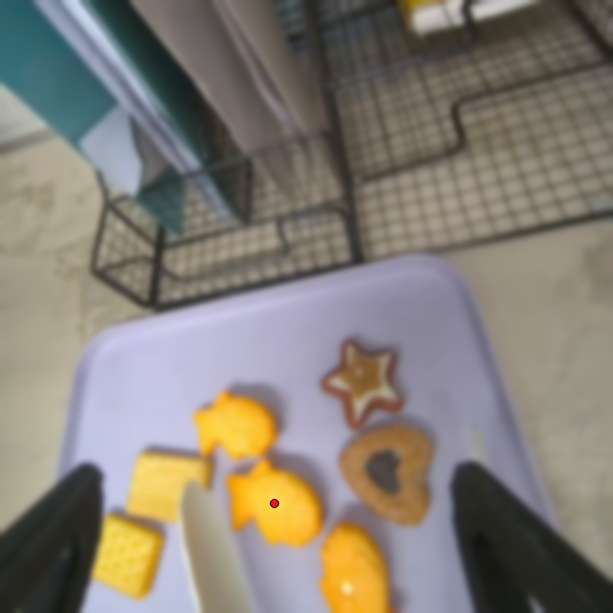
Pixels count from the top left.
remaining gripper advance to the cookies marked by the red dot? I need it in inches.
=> 3.3 inches
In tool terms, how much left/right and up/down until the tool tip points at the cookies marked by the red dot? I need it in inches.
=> left 0.2 inches and down 5.0 inches
